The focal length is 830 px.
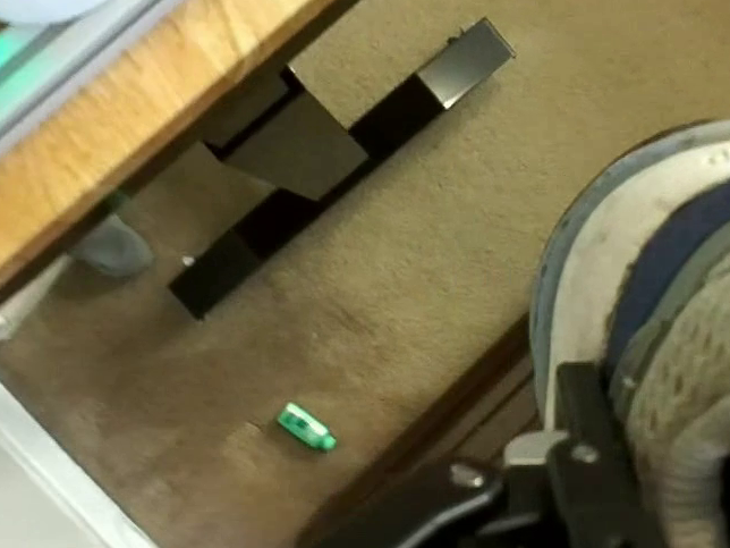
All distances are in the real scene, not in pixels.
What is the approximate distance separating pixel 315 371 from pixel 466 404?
0.913 feet

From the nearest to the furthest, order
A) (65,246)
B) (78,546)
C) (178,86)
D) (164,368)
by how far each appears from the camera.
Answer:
1. (178,86)
2. (65,246)
3. (78,546)
4. (164,368)

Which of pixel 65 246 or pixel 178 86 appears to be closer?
pixel 178 86

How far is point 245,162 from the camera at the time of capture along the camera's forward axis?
80.3cm

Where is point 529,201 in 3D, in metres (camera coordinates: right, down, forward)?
(0.270, -0.119, 1.339)

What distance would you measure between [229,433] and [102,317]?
0.912 ft

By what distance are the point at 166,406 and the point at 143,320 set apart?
146 mm

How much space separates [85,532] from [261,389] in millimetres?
341

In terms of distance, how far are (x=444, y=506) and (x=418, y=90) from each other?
1.174m

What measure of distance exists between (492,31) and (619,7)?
245mm

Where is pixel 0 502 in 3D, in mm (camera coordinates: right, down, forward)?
(-512, 327, 1255)

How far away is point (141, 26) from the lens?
54.7 cm

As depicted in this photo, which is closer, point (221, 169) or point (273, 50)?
point (273, 50)

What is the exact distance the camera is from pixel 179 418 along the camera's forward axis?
1412 millimetres

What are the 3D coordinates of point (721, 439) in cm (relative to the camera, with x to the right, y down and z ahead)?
(4.9, 2.3, 10.9)

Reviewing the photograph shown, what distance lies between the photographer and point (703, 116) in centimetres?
130.4

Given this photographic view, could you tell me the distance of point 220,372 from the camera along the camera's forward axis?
140.0 cm

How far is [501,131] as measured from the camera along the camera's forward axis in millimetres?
1343

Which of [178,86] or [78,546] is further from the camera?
[78,546]

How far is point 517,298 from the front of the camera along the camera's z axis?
134.3cm

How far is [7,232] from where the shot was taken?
573 millimetres

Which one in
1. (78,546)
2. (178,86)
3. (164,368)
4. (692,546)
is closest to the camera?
(692,546)

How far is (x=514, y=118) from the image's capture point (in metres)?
1.340
